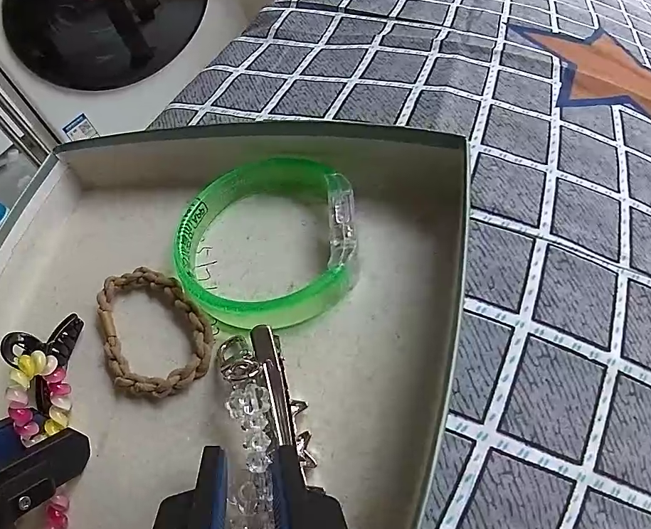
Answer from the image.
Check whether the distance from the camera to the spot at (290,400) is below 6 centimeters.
No.
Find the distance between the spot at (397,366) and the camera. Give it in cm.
14.2 centimeters or so.
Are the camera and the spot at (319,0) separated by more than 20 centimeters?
Yes.
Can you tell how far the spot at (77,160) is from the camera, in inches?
8.2 inches.
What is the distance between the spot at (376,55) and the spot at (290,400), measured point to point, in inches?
They're about 8.9 inches apart.
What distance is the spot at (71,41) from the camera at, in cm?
It's about 78.8 centimeters away.
